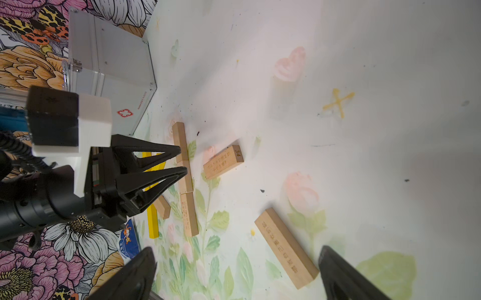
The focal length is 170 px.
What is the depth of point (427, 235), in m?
0.120
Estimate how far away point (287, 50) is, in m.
0.191
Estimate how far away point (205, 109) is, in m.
0.300
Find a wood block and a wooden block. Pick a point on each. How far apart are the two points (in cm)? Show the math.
Wood block: pixel (189, 217), depth: about 31.6 cm
Wooden block: pixel (301, 270), depth: about 16.8 cm
Difference in the image plane: about 15.3 cm
Depth difference = 31.6 - 16.8 = 14.8 cm
Straight-line distance = sqrt(difference in the image plane^2 + depth difference^2) = sqrt(15.3^2 + 14.8^2) = 21.3 cm
